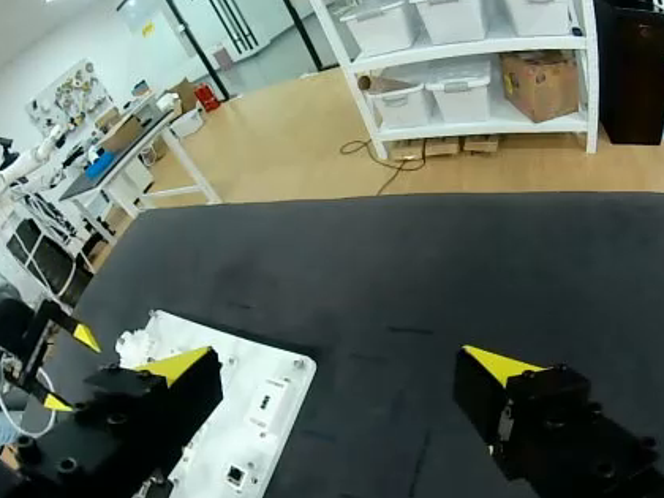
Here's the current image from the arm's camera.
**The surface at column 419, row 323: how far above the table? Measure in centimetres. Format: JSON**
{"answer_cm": 0.0}

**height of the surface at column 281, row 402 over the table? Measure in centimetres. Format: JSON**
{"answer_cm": 2.4}

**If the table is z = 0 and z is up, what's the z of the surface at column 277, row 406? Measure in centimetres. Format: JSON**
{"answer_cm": 2.6}

